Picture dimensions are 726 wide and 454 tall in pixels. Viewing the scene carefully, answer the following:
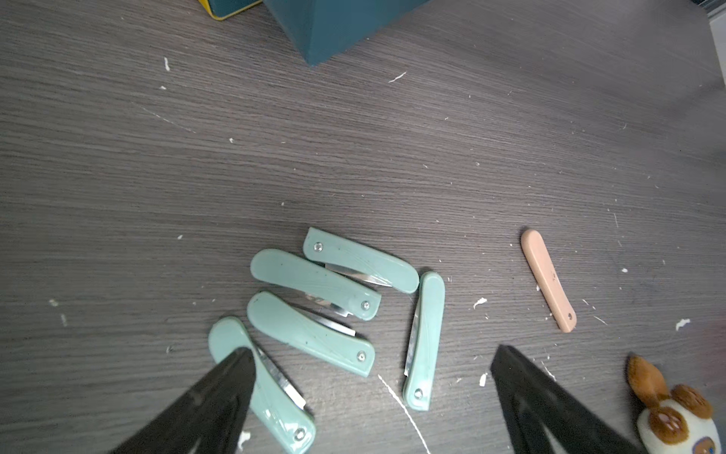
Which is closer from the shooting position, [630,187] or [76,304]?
[76,304]

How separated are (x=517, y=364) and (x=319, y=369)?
14.3cm

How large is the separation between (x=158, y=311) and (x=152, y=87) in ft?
0.477

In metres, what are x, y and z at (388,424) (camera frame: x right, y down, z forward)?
(0.015, 0.145, 0.191)

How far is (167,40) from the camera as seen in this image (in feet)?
0.619

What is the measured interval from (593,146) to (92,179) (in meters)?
0.498

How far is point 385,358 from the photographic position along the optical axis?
19.9cm

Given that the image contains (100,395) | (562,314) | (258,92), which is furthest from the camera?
(562,314)

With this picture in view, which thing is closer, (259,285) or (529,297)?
(259,285)

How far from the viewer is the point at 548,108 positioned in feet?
1.023

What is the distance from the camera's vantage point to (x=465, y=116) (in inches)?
10.51

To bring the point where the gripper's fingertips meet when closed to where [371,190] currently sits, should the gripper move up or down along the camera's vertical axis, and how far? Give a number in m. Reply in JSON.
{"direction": "up", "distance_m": 0.074}

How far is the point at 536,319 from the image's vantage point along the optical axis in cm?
25.0

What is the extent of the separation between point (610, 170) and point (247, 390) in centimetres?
44.7

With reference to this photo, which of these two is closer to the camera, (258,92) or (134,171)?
(134,171)

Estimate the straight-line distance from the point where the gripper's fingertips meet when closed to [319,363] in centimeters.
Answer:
10.7

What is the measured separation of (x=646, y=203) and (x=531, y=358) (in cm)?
28.3

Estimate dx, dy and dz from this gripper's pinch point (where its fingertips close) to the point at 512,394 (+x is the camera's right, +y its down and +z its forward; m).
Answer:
(0.047, 0.004, -0.012)

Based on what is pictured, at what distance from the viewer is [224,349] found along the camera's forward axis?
160 millimetres

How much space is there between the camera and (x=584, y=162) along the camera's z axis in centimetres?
31.6

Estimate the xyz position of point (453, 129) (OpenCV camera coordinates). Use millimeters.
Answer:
(87, -85, 259)

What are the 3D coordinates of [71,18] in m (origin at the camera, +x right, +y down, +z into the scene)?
(-0.202, -0.127, 0.172)

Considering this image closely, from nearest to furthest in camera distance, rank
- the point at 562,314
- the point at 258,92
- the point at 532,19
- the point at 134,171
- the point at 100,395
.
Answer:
the point at 100,395 → the point at 134,171 → the point at 258,92 → the point at 562,314 → the point at 532,19

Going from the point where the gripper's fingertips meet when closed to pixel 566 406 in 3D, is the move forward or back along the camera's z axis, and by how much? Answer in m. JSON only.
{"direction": "back", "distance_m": 0.031}

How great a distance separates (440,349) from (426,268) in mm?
64

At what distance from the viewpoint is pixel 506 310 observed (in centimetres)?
24.1

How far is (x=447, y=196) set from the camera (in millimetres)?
243
